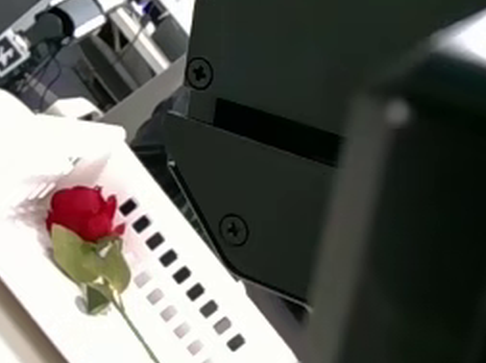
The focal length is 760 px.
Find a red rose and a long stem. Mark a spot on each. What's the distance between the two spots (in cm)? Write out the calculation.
Red rose: at (87, 214), depth ≈ 76.8 cm
Long stem: at (120, 302), depth ≈ 80.0 cm
Difference across the image ≈ 9.8 cm
Depth difference = 80.0 - 76.8 = 3.2 cm
Distance = sqrt(difference across the image^2 + depth difference^2) = sqrt(9.8^2 + 3.2^2) = 10.3 cm
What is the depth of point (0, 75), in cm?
188.6
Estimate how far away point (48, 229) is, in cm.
76.2
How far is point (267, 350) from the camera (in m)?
0.864
